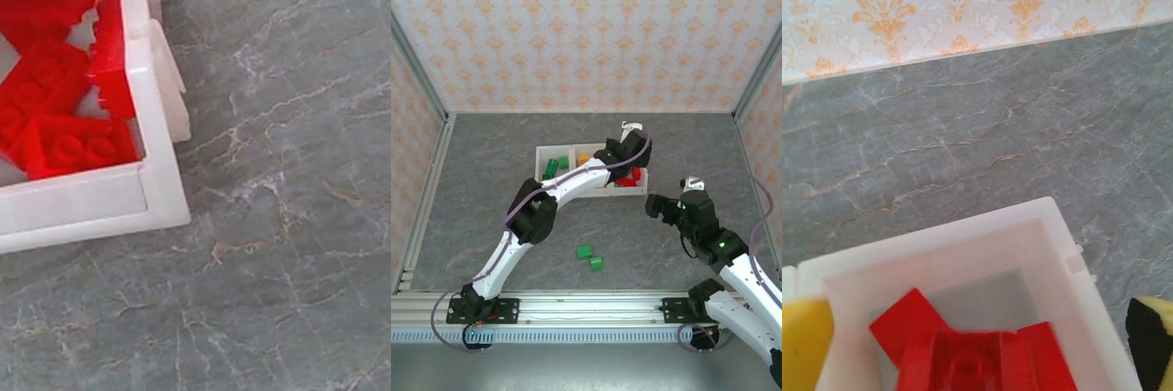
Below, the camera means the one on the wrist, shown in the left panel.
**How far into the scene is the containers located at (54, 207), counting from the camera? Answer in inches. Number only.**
10.9

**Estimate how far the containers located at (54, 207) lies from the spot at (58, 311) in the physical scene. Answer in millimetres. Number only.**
52

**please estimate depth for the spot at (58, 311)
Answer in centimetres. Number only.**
29.9

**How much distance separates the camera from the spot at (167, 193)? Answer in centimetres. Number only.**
26.8

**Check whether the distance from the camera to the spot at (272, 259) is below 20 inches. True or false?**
True.

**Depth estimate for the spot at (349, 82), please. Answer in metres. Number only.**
0.316

